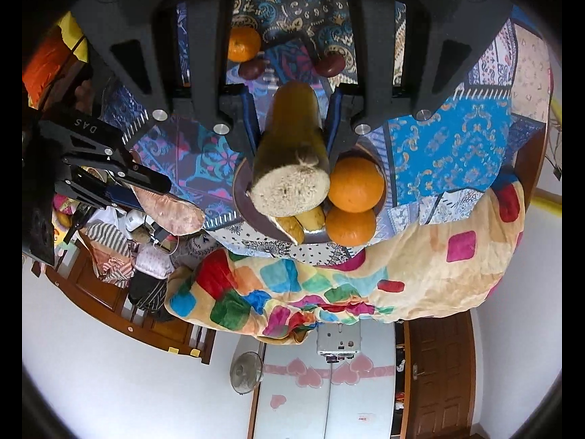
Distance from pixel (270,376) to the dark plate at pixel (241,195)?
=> 220.7 cm.
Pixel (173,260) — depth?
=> 75.1 cm.
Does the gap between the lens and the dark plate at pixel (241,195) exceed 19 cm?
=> Yes.
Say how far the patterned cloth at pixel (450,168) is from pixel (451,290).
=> 49.1 cm.
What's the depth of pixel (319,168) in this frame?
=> 7.8 cm.
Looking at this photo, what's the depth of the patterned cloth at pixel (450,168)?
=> 20.7 cm.
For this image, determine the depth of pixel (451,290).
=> 48.0 cm.
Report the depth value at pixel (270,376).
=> 172.0 cm.
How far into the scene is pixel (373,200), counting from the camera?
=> 20.0 cm.
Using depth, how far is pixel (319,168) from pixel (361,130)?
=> 2.4 cm.
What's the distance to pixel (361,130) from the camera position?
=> 7.4 cm.
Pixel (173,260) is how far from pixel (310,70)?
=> 84.1 cm.
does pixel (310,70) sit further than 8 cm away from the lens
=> Yes.
